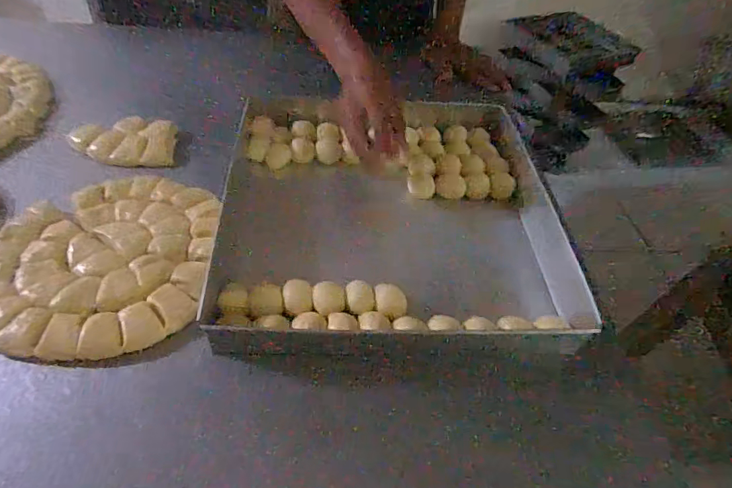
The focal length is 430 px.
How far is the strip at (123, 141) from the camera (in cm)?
65.0
